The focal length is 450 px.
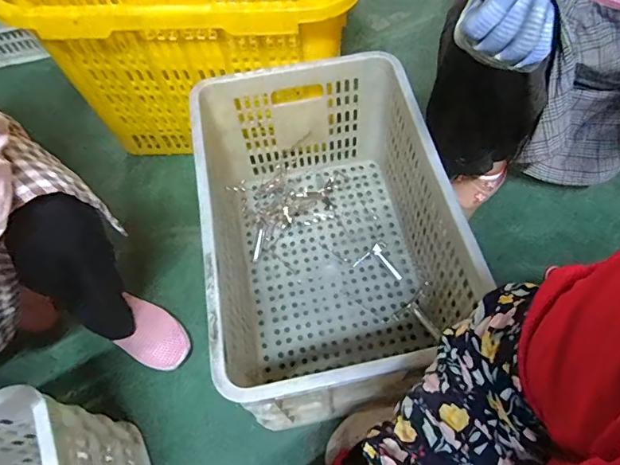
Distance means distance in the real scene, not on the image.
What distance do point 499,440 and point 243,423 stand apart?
539 mm

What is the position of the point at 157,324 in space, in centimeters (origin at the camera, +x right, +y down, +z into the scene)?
(-27.4, 16.5, 83.4)

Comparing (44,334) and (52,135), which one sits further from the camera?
(52,135)

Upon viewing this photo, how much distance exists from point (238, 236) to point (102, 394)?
36.5 centimetres

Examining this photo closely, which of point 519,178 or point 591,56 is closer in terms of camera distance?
point 591,56

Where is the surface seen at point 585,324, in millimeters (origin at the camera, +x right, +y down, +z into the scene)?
(141, 47, 225)

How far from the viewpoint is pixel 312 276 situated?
873 mm

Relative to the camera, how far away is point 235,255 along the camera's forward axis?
0.879 meters

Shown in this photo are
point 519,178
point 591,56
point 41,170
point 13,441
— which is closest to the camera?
point 41,170

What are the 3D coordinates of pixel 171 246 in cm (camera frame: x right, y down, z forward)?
(-27.6, 2.8, 92.6)

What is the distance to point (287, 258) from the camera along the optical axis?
0.894 meters

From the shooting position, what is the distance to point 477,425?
31.4 centimetres

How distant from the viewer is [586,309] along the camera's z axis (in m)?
0.231

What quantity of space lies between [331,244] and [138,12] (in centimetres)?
50.6

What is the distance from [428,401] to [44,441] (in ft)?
1.403

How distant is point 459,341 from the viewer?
0.351m

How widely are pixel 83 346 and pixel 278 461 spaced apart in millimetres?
401

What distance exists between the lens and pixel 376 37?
125.6 centimetres

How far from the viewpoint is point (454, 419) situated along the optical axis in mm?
321

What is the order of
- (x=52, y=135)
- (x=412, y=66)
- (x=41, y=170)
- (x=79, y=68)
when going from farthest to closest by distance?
(x=52, y=135) > (x=412, y=66) > (x=79, y=68) > (x=41, y=170)

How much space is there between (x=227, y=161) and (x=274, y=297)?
28.7cm

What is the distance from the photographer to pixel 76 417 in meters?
0.607
